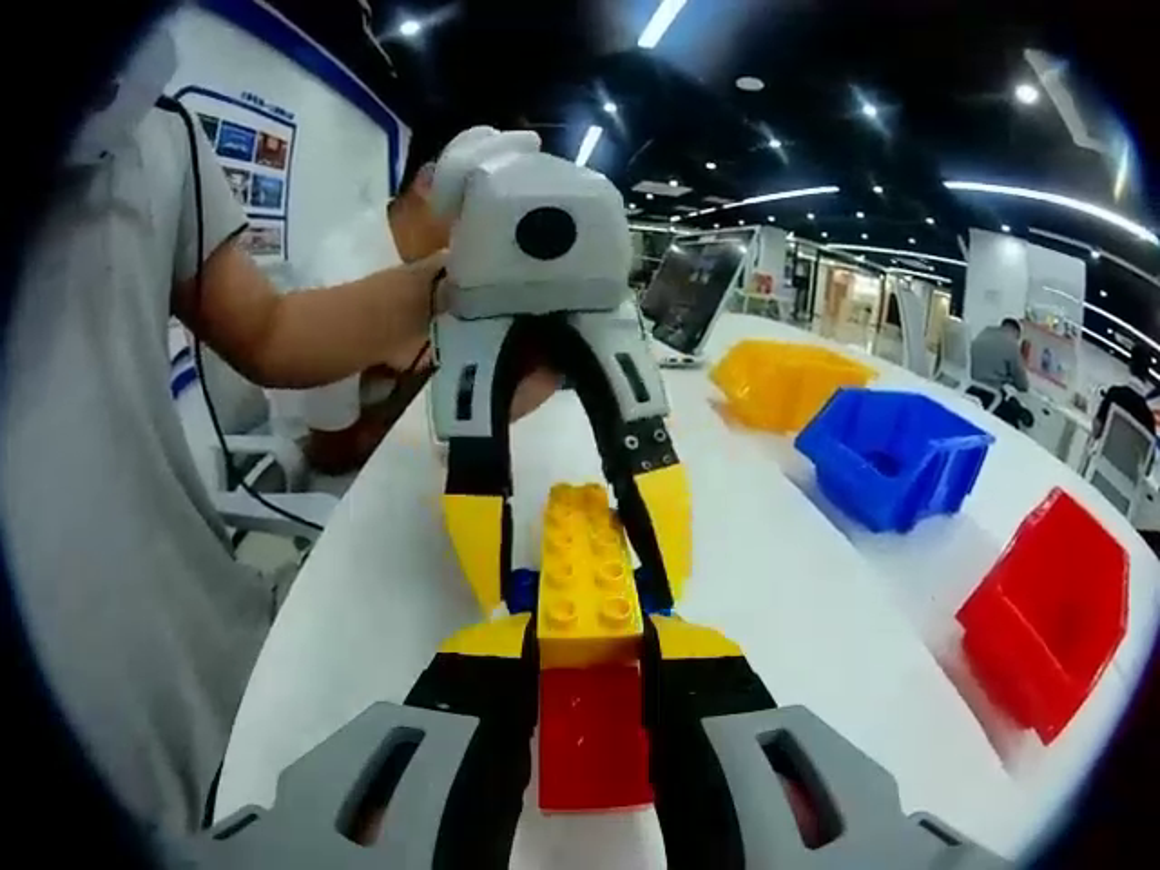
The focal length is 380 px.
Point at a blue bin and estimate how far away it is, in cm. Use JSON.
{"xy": [896, 457], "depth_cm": 29.4}
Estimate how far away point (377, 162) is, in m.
2.153
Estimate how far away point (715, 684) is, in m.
0.067
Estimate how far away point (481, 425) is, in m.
0.136
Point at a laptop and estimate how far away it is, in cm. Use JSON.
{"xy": [702, 267], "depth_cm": 64.6}
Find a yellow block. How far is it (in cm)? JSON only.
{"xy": [589, 624], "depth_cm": 10.4}
